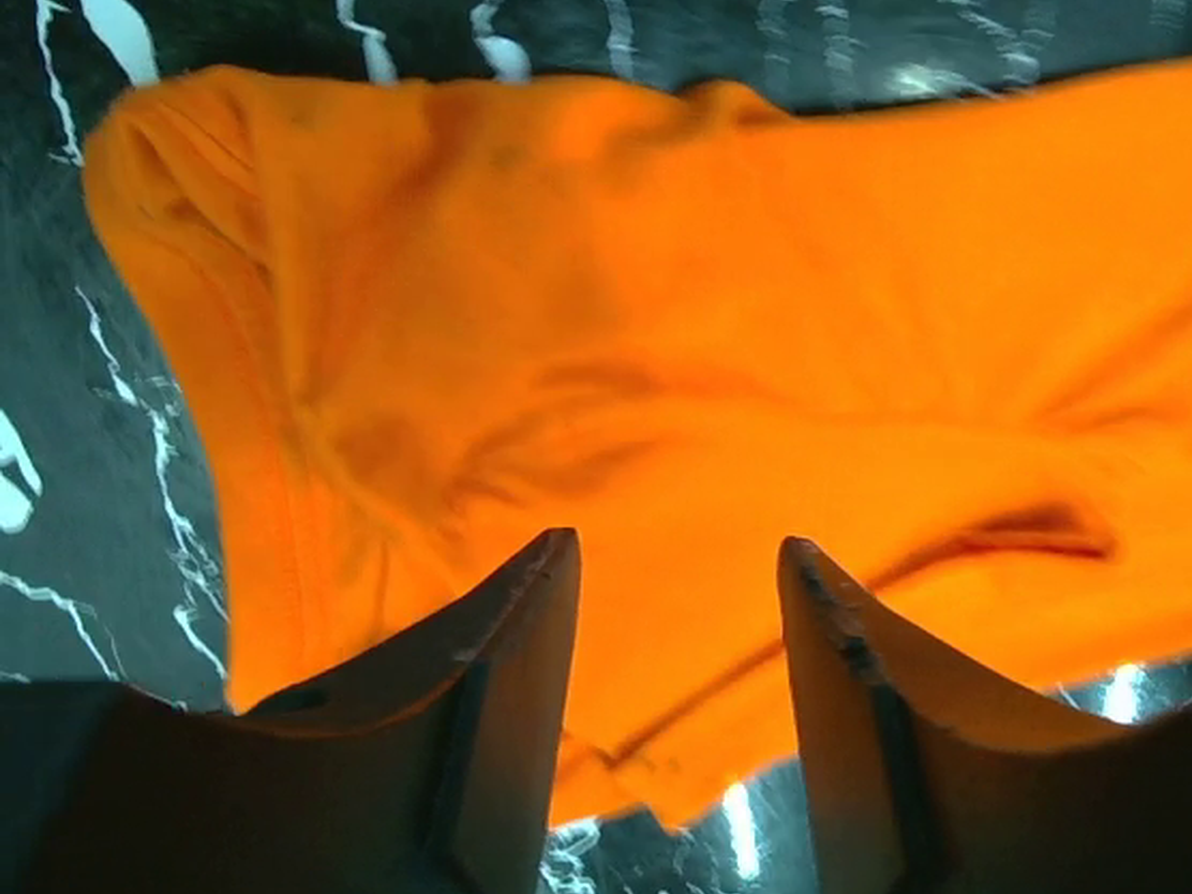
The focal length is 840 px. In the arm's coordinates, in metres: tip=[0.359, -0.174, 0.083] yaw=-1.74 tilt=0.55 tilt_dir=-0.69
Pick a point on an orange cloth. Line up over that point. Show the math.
Orange cloth: pixel (1045, 335)
Going straight down, the gripper lands at: (612, 444)
Error right in the picture ≈ 0.119 m
Error up in the picture ≈ 0.019 m
Picture right, in the arm's axes = (cos(yaw), sin(yaw)) = (cos(-1.74), sin(-1.74)) = (-0.168, -0.986)
Picture up, in the arm's axes = (-sin(yaw), cos(yaw)) = (0.986, -0.168)
Move = error right × picture right + error up × picture up = 0.119 × (-0.168, -0.986) + 0.019 × (0.986, -0.168) = (-0.001, -0.121) m
Goal = tip + move = (0.359, -0.174) + (-0.001, -0.121) = (0.358, -0.295) m
Distance to move = √((-0.001)² + (-0.121)²) = 0.121 m
Lined up to begin with (within 0.02 m)? 0.121 ≥ 0.02, so no
